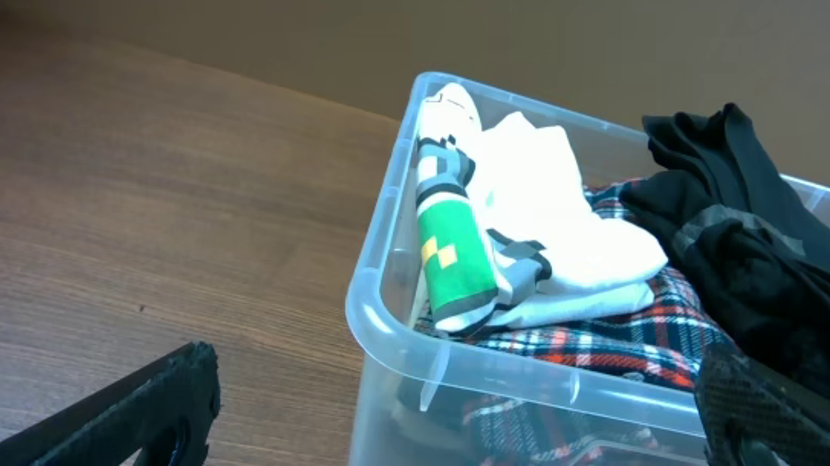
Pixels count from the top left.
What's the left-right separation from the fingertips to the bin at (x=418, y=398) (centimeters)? Left 1.5 centimeters.
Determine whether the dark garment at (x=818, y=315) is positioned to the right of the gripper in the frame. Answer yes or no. Yes.
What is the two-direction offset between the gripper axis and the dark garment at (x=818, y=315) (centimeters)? Right 16.9 centimeters, down 8.2 centimeters.
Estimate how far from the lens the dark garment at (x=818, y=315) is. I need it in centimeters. Approx. 23.1 centimeters.
